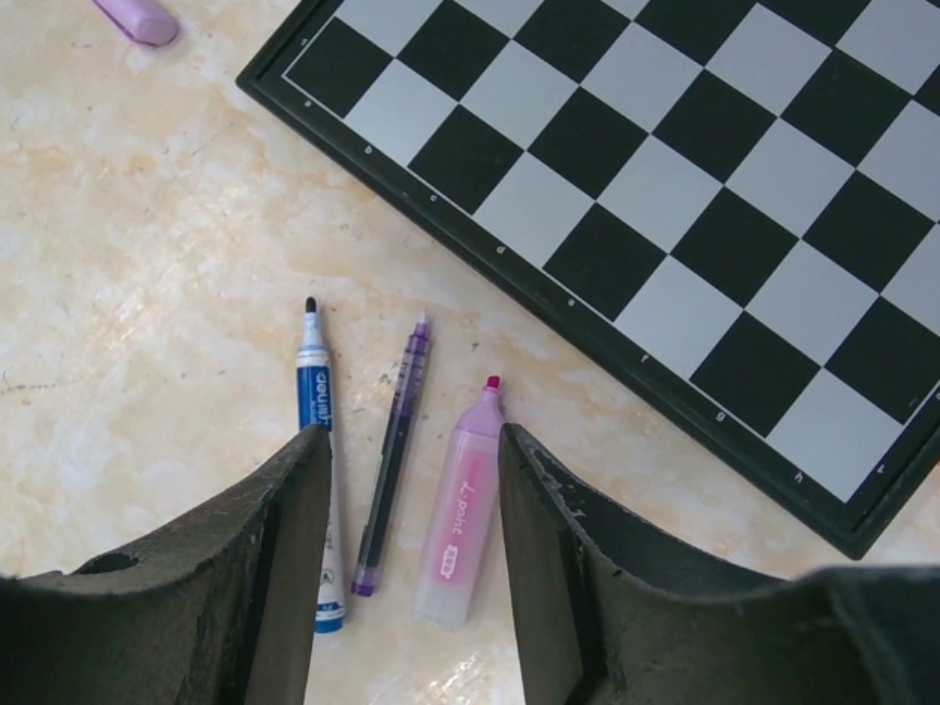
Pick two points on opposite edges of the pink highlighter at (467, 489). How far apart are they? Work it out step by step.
Physical size ≈ 10.2 cm
Opposite edges: (437, 623), (494, 374)
Size in the image = √((494 − 437)² + (623 − 374)²) = 255 px
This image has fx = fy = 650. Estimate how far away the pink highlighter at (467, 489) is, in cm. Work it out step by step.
Distance = focal length × physical size / size in the image = 650 × 10.2 / 255 = 26.0 cm
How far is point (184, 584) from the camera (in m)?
0.062
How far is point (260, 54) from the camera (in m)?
0.284
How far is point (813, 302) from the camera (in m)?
0.246
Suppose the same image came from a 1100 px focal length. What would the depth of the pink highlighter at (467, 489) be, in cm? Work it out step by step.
Distance = focal length × physical size / size in the image = 1100 × 10.2 / 255 = 44.0 cm
